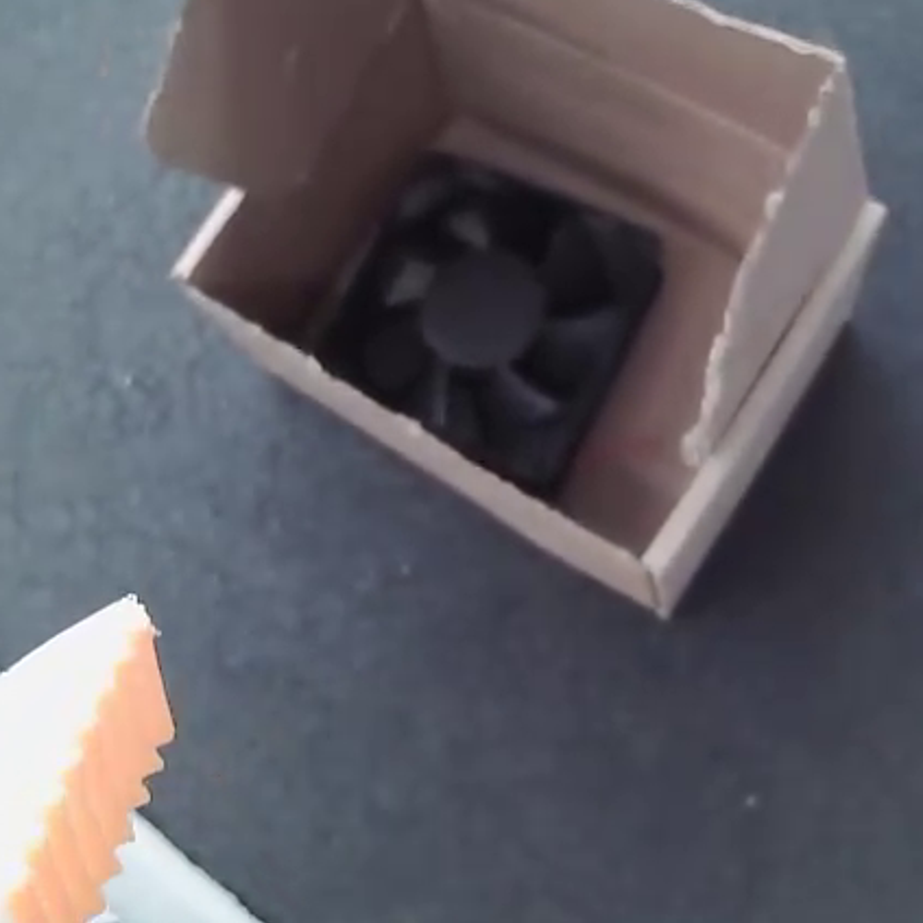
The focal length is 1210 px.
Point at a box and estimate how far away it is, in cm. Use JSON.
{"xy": [356, 38], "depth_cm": 35.8}
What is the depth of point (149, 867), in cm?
39.2
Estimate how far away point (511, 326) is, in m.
0.396
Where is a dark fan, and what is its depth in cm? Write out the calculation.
Location: (498, 300)
Endpoints: (370, 249), (615, 375)
Apparent span = √((615 − 370)² + (375 − 249)²) = 276 px
Physical span ≈ 9.7 cm
Distance from the camera = focal length × physical span ÷ apparent span = 1210 × 9.7 ÷ 276 = 42.5 cm
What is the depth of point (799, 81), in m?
0.291
